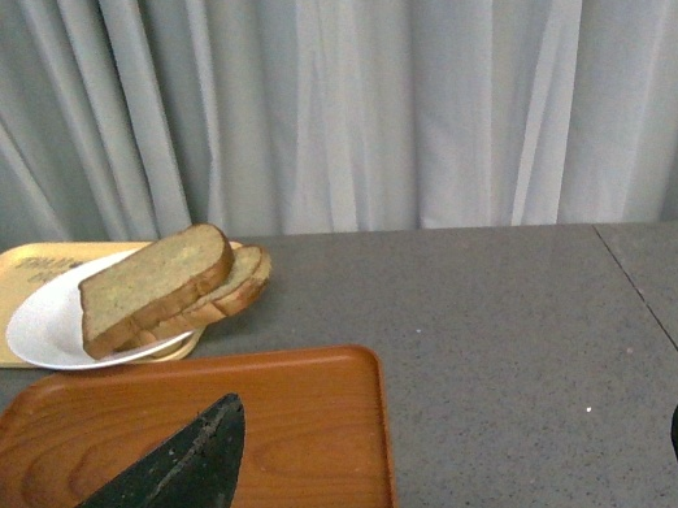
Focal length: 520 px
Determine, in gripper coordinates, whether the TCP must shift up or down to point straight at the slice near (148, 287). For pointing at the slice near (148, 287), the required vertical shift in gripper coordinates is down.
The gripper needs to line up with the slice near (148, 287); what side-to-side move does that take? I need to move sideways to line up with the slice near (148, 287), and the move is 0.249 meters left.
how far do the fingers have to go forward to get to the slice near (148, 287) Along the tool axis, the slice near (148, 287) sits beyond the tool tip by 0.326 meters.
